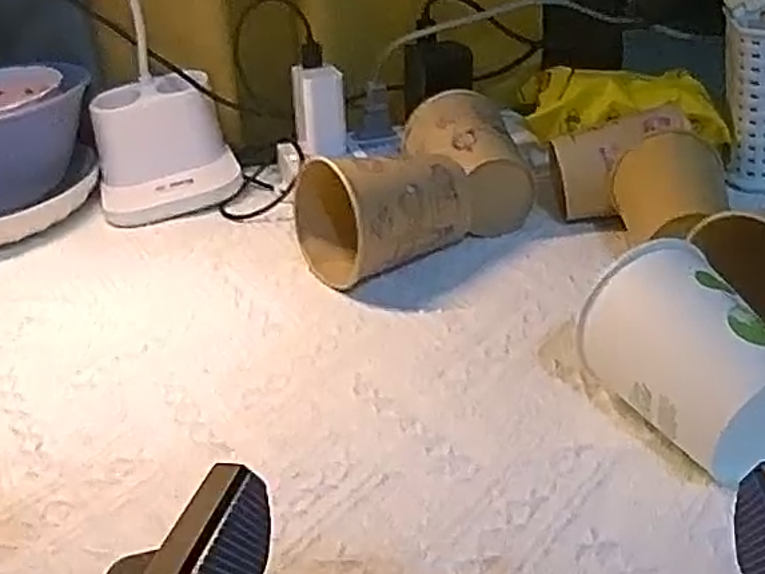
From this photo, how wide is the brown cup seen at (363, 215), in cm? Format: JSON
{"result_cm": 6.1}
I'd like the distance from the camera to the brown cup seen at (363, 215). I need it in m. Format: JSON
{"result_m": 0.419}
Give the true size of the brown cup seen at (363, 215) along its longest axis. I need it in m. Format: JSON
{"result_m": 0.102}
